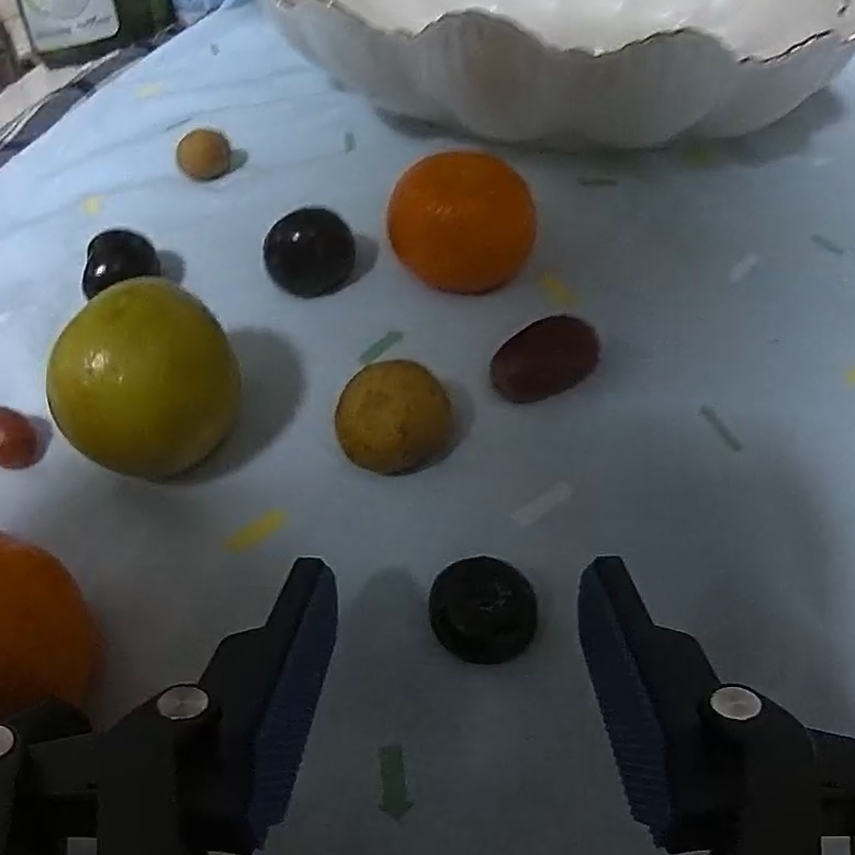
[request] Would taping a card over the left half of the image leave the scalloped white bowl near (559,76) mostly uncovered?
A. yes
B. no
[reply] A
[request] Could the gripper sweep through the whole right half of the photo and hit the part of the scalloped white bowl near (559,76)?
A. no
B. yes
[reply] B
